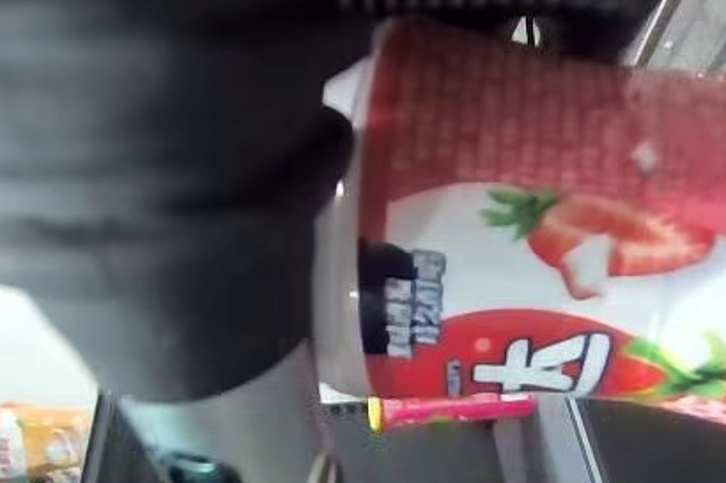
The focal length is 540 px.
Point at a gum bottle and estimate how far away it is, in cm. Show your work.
Location: (622, 308)
Edge pixels: (632, 401), (661, 73)
Size in pixels = sqrt((661 - 632)^2 + (401 - 73)^2) = 329 px
Actual size ≈ 5.2 cm
Depth = focal length * actual size / size in pixels = 540 * 5.2 / 329 = 8.5 cm
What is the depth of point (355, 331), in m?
0.078
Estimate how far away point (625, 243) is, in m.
0.076
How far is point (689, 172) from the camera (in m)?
0.074
